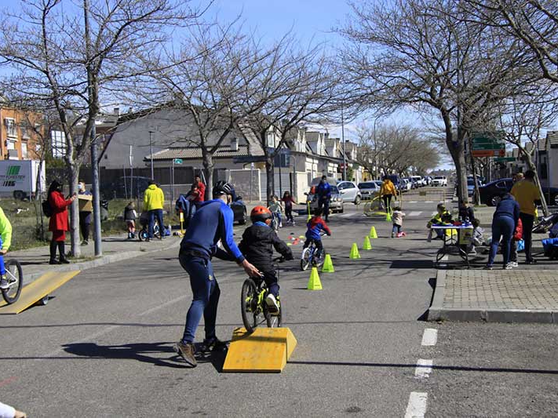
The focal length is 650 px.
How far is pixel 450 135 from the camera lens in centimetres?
2542

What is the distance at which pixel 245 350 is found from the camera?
20.8 ft

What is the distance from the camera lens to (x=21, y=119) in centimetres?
3975

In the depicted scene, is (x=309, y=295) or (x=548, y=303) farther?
(x=309, y=295)

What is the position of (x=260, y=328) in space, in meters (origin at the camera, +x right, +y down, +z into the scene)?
(-0.21, 1.36, 7.34)

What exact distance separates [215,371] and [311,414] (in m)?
1.53

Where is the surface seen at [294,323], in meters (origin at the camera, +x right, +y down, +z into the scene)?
(0.20, 1.46, 8.24)

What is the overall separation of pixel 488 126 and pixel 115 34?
49.1ft

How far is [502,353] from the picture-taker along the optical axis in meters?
6.61

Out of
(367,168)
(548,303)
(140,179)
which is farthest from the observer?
(367,168)

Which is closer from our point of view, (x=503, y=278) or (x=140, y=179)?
(x=503, y=278)

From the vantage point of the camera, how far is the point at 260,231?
746 centimetres

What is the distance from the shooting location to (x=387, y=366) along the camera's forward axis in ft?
20.4

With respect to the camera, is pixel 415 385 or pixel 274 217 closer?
pixel 415 385

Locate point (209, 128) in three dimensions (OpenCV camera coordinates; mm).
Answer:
(-2561, -2999, 23984)

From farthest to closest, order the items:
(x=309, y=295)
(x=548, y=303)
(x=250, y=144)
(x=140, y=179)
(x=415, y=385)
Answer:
1. (x=250, y=144)
2. (x=140, y=179)
3. (x=309, y=295)
4. (x=548, y=303)
5. (x=415, y=385)

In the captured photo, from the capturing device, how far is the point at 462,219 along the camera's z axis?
14.8 m

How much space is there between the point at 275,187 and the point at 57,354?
1651 inches

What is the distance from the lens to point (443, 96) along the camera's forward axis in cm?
2018

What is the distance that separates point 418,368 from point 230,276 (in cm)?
684

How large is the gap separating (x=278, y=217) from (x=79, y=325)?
15317mm

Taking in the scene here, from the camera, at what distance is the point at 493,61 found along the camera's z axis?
45.3 ft

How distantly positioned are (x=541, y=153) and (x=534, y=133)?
2230cm
